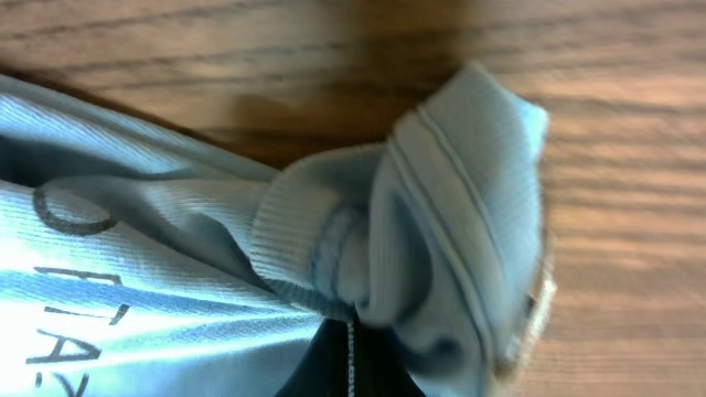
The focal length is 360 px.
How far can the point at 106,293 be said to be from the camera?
0.102 meters

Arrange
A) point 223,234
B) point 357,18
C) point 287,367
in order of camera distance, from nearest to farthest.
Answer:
point 357,18 → point 223,234 → point 287,367

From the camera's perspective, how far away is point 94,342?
11.7 cm

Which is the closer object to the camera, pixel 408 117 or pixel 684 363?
pixel 408 117

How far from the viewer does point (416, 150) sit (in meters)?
0.079

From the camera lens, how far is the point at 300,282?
0.297 feet

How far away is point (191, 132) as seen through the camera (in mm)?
90

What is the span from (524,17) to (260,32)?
0.178ft

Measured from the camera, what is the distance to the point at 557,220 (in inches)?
3.84

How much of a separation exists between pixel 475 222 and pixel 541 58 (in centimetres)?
3.7

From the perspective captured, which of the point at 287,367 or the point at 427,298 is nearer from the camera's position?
the point at 427,298

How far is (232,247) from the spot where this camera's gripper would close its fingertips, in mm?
38

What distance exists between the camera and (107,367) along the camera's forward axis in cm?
12.4

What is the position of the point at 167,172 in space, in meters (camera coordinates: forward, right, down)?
(0.092, -0.047, -0.006)

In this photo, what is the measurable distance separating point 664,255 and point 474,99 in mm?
78

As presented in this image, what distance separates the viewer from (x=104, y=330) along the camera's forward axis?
113 mm

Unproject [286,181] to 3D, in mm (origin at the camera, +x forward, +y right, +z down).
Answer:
(88, -16, -4)

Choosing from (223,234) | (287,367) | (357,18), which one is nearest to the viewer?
(357,18)

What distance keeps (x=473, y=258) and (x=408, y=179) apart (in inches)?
0.88

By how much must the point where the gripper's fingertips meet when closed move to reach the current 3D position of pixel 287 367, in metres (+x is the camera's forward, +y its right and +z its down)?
(0.021, -0.020, 0.021)

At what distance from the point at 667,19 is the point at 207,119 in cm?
10.0

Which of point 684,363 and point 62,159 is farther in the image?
point 684,363

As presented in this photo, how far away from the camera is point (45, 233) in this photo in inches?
3.58

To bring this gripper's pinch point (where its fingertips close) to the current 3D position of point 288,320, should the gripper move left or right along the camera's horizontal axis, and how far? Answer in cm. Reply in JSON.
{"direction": "left", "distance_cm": 1.8}

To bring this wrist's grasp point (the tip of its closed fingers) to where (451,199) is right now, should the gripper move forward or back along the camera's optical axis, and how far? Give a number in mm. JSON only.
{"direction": "back", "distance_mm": 18}

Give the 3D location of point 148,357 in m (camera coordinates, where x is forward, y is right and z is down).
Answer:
(0.120, -0.068, 0.054)
